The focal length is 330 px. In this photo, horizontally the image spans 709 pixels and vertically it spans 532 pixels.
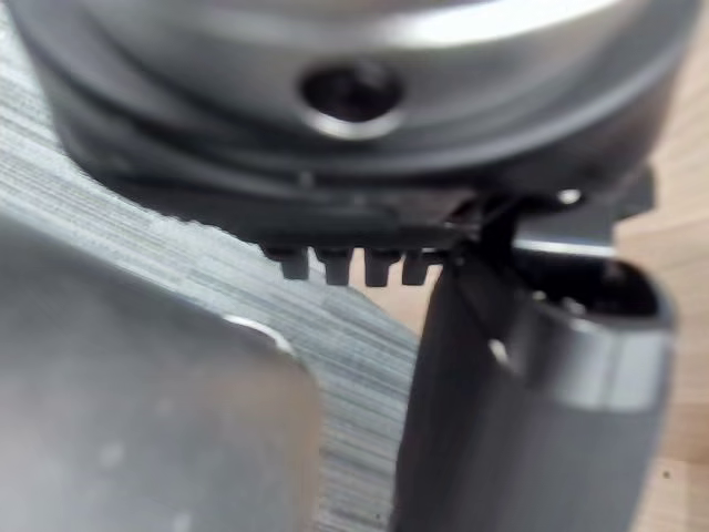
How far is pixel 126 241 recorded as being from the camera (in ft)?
1.75

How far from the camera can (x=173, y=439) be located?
0.12 m

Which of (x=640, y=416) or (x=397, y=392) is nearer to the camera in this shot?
(x=640, y=416)

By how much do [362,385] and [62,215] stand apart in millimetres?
567

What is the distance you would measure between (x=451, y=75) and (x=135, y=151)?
0.156ft

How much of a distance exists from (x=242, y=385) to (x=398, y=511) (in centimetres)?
9.5

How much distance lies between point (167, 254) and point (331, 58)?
0.61m

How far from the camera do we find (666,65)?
2.62 inches

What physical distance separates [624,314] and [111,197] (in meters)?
0.69

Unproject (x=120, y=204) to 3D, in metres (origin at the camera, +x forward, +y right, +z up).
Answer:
(0.541, -0.409, 0.132)

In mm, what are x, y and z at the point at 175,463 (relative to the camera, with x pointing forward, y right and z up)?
(115, -67, -62)

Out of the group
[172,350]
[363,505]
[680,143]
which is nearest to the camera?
[172,350]

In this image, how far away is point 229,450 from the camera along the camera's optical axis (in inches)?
4.95

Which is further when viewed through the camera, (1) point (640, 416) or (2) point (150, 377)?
(2) point (150, 377)

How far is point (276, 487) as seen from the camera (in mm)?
133

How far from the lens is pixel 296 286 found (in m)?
0.62

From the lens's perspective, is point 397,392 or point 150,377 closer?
point 150,377

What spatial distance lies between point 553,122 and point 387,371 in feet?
2.09

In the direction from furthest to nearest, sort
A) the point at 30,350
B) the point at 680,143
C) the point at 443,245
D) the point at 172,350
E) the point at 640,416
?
the point at 680,143, the point at 172,350, the point at 30,350, the point at 443,245, the point at 640,416

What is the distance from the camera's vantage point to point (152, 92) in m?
0.04

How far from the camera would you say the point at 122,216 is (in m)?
0.54

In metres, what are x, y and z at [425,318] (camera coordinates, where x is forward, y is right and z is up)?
(0.069, 0.012, -0.007)

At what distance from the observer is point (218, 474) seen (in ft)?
0.39
